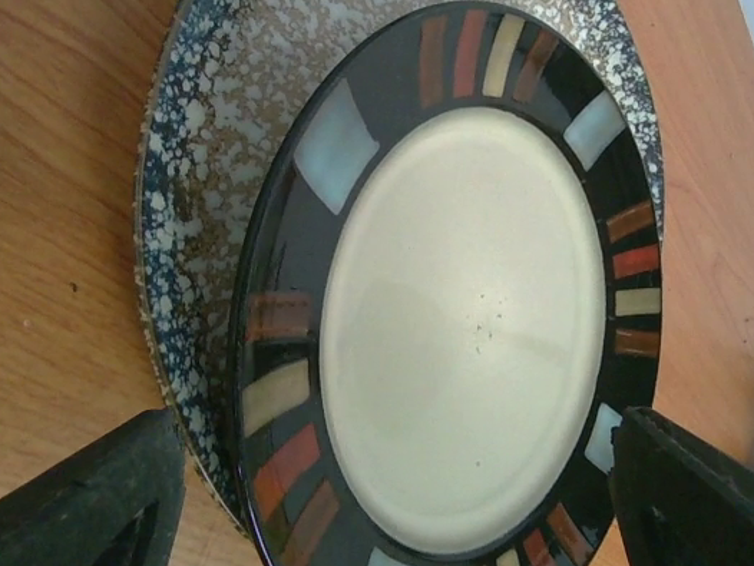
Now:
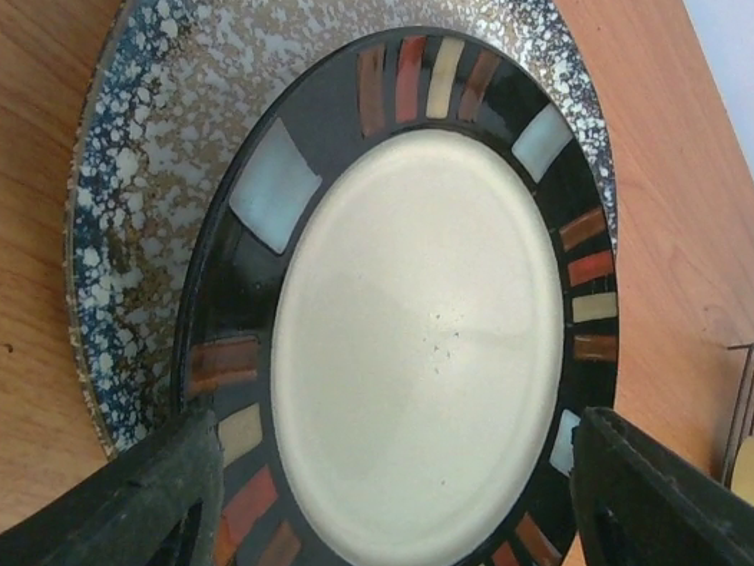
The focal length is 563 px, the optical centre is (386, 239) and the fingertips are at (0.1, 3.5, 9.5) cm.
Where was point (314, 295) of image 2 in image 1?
[364, 261]
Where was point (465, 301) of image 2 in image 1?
[509, 284]
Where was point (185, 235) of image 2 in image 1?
[244, 192]
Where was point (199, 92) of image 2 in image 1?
[265, 53]
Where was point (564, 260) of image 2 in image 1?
[609, 251]
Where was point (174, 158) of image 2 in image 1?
[238, 115]
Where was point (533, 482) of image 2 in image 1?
[567, 474]
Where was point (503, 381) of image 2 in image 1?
[542, 369]
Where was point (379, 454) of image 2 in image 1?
[417, 428]
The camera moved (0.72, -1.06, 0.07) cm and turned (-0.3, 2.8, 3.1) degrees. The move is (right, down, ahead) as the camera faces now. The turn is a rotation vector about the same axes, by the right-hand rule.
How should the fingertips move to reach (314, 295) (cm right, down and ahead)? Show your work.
Match in image 1: (364, 261)
Lens distortion: small
Corrected for the turn = (364, 261) rotated by (0.3, -2.8, -3.1) degrees = (338, 260)
Shift in y = 260 - 295 = -35 px
Pixels from centre = 260 - 239 = 21 px
Depth = (focal length * move down - pixels from centre * move ahead) / shift = (563 * (-1.06) - 21 * 0.07) / (-35) = (-596.78 - 1.47) / (-35) = -598.25 / (-35) = 17.1 cm
Right of the camera = (x - centre x) * depth / focal length = (314 - 386) * 17.1 / 563 = -2.2 cm
Down from the camera = (y - centre y) * depth / focal length = (295 - 239) * 17.1 / 563 = 1.7 cm
From the fingertips = (right, down, depth) - fingertips = (-2.2, 1.7, 17.1) - (0.1, 3.5, 9.5) = (-2.3, -1.8, 7.6) cm
If I closed now, would that point be between the fingertips? no
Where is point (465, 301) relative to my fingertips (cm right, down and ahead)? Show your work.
Match in image 1: (509, 284)
Lens distortion: small
Corrected for the turn = (509, 284) rotated by (0.3, -2.8, -3.1) degrees = (483, 275)
Shift in y = 275 - 301 = -26 px
Pixels from centre = 275 - 239 = 36 px
Depth = (focal length * move down - pixels from centre * move ahead) / shift = (563 * (-1.06) - 36 * 0.07) / (-26) = (-596.78 - 2.52) / (-26) = -599.3 / (-26) = 23.0 cm
Right of the camera = (x - centre x) * depth / focal length = (465 - 386) * 23.0 / 563 = 3.2 cm
Down from the camera = (y - centre y) * depth / focal length = (301 - 239) * 23.0 / 563 = 2.5 cm
From the fingertips = (right, down, depth) - fingertips = (3.2, 2.5, 23.0) - (0.1, 3.5, 9.5) = (3.1, -1.0, 13.5) cm
If I closed now, would that point be between the fingertips? no
